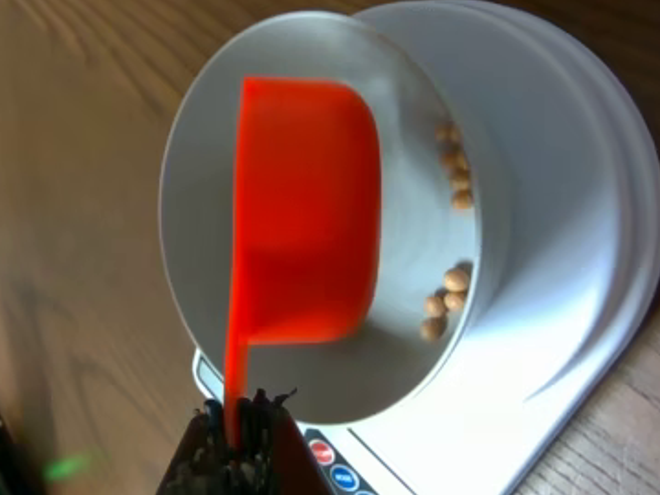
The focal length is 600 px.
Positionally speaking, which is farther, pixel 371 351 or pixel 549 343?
pixel 371 351

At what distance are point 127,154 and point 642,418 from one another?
295 mm

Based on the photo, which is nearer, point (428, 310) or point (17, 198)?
point (428, 310)

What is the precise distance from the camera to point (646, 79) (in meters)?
0.19

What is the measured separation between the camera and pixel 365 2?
9.73 inches

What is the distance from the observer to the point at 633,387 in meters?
0.20

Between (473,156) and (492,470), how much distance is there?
0.12 meters

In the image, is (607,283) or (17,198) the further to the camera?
(17,198)

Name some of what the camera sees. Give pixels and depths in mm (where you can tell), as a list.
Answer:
- scoop (307,209)
- bowl (193,191): 213 mm

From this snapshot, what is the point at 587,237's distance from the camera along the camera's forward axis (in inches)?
6.69

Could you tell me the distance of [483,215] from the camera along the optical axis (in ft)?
0.46

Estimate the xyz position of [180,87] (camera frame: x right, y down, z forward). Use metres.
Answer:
(-0.084, -0.090, 0.323)

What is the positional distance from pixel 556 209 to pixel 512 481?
9.4 centimetres

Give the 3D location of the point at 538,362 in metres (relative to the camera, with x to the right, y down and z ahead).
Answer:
(0.058, 0.033, 0.183)

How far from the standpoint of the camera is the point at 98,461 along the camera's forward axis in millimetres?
423

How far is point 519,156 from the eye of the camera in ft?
0.58

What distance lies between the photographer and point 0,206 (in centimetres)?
49.0

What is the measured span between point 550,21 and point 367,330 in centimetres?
11.7
